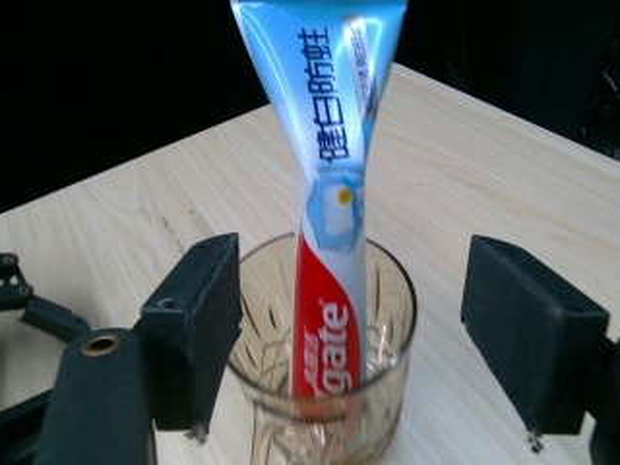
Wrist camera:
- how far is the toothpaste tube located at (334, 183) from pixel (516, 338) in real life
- Approximately 72 millimetres.
